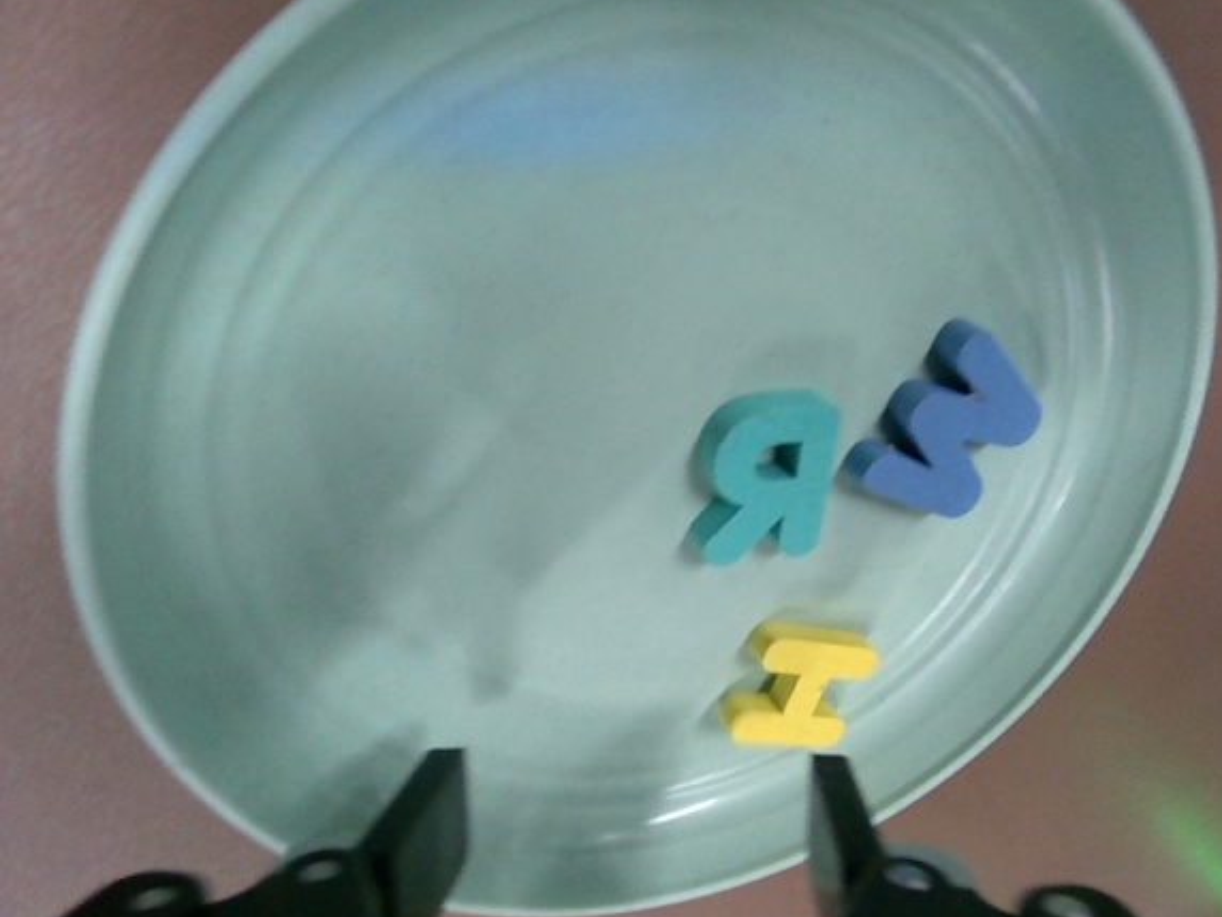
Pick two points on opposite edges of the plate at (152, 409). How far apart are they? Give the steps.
Physical size ≈ 19.4 cm
Opposite edges: (60, 448), (1188, 448)
Size in pixels = 1188 − 60 = 1128 px
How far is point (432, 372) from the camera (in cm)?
13.7
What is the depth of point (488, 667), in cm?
17.2
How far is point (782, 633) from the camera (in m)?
0.187
